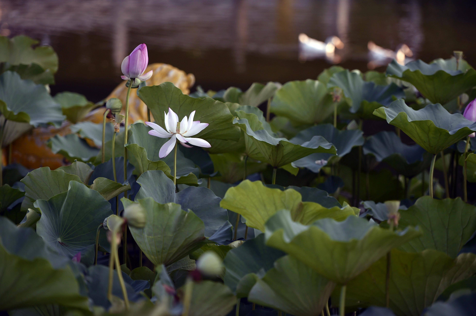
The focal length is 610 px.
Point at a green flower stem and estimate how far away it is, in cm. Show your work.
Pixel: (121, 276)
Edge pixels: (113, 233), (127, 309)
Apparent span = √((127 - 113)² + (309 - 233)²) = 77 px
Real span ≈ 17.7 cm
Depth = focal length · real span / apparent span = 610 · 17.7 / 77 = 140.2 cm
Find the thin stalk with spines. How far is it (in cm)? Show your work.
Pixel: (465, 169)
Edge pixels: (464, 201), (468, 136)
Apparent span = √((468 - 464)² + (201 - 136)²) = 65 px
Real span ≈ 22.1 cm
Depth = focal length · real span / apparent span = 610 · 22.1 / 65 = 207.4 cm
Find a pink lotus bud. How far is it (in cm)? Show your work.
Pixel: (136, 64)
Edge pixels: (131, 78), (144, 43)
Apparent span = √((144 - 131)² + (78 - 43)²) = 37 px
Real span ≈ 11.1 cm
Depth = focal length · real span / apparent span = 610 · 11.1 / 37 = 183.0 cm
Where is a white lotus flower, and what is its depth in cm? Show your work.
Pixel: (178, 132)
Edge pixels: (148, 132), (207, 125)
Apparent span = √((207 - 148)² + (132 - 125)²) = 59 px
Real span ≈ 17.1 cm
Depth = focal length · real span / apparent span = 610 · 17.1 / 59 = 176.8 cm
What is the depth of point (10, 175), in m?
2.54
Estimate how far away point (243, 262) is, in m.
1.61
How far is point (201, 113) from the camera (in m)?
2.02
